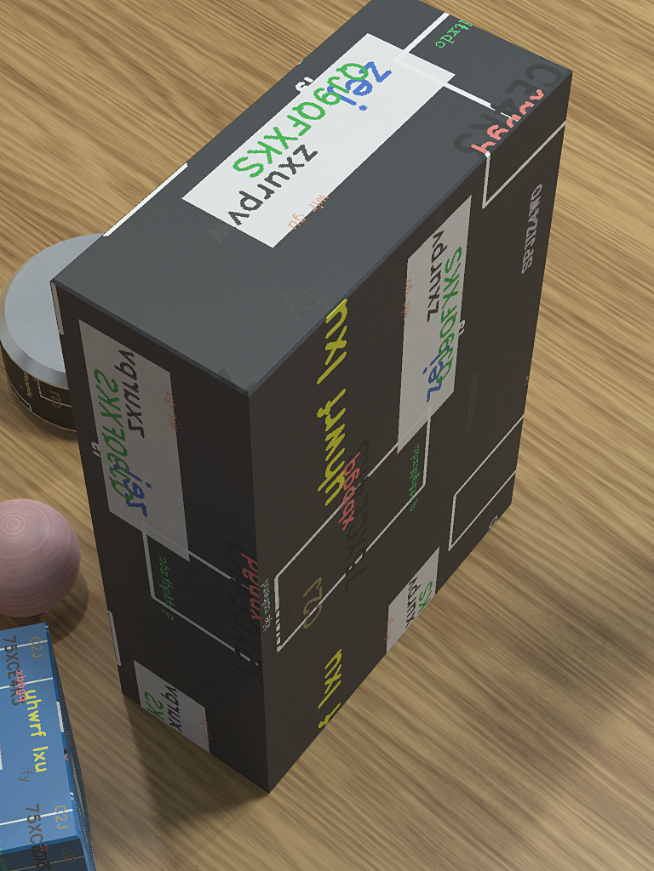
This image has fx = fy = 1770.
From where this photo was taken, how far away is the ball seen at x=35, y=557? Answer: The camera sees the ball seen at x=35, y=557 at a depth of 24.6 inches.
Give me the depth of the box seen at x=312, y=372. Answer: From the viewpoint of this photo, the box seen at x=312, y=372 is 18.3 inches away.
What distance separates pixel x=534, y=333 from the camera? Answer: From the lens, pixel x=534, y=333 is about 23.9 inches away.
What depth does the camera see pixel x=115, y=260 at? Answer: The image puts pixel x=115, y=260 at a depth of 18.4 inches.
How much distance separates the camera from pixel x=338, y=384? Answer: The image puts pixel x=338, y=384 at a depth of 19.1 inches.
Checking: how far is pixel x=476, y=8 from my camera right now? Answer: The image puts pixel x=476, y=8 at a depth of 34.3 inches.
